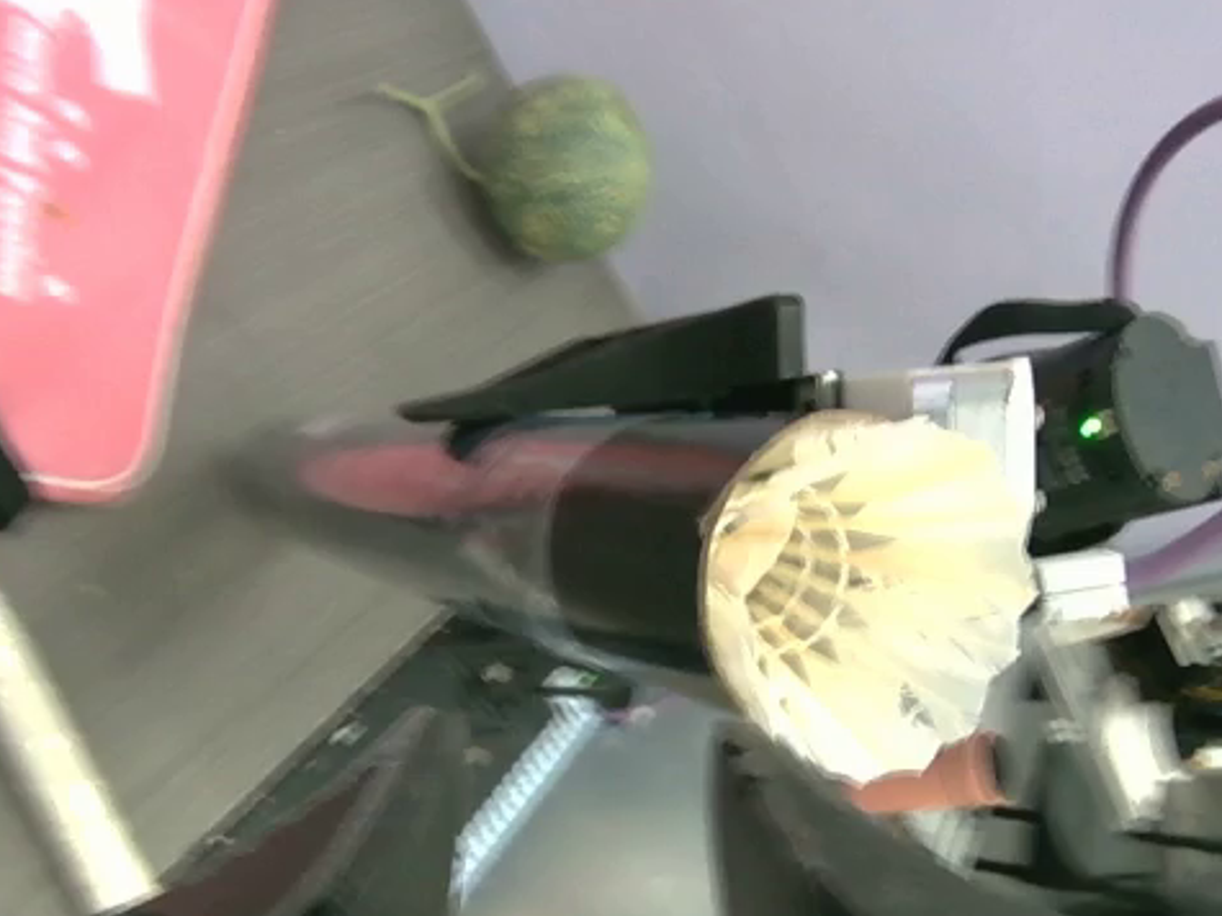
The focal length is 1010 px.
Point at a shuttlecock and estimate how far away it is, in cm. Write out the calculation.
Position in the image: (870, 593)
Edges: (719, 506), (1007, 665)
Size in pixels = √((1007 - 719)² + (665 - 506)²) = 329 px
Real size ≈ 6.5 cm
Depth = focal length × real size / size in pixels = 1010 × 6.5 / 329 = 20.0 cm
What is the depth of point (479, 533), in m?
0.268
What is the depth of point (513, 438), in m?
0.273
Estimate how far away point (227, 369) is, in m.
0.555
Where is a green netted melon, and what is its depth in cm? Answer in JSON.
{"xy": [562, 173], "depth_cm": 65.7}
